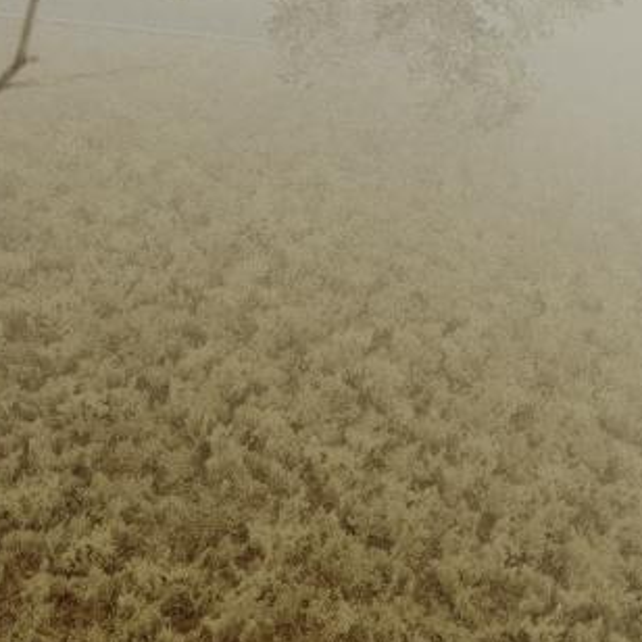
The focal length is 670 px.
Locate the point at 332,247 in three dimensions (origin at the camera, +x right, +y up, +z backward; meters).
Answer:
(0.26, 1.47, -12.70)

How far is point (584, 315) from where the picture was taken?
1197cm

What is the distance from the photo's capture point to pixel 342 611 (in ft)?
23.5

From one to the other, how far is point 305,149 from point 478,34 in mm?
5030

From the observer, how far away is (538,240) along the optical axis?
14.1 m

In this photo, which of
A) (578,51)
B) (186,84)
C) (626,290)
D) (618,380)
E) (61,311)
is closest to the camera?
(61,311)

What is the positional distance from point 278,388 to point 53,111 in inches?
388

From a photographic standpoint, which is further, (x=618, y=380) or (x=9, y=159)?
(x=9, y=159)

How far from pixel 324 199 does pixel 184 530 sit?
27.8 feet

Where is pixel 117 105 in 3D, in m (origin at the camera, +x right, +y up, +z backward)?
(-4.78, 5.24, -16.05)

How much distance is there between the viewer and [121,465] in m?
8.83

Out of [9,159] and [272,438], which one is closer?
[272,438]

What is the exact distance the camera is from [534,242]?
14169 mm

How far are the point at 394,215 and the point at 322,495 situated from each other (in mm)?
6960

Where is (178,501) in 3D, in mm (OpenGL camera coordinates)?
(-1519, -1918, -8098)

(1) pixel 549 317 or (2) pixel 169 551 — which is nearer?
(2) pixel 169 551

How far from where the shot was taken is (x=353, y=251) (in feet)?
41.6

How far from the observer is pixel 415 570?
26.7 ft

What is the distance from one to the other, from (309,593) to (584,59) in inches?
1111

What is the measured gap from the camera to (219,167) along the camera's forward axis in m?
15.2

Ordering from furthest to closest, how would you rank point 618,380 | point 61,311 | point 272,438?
point 618,380 > point 61,311 > point 272,438

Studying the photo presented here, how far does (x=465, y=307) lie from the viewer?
464 inches

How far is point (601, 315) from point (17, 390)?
9.66m
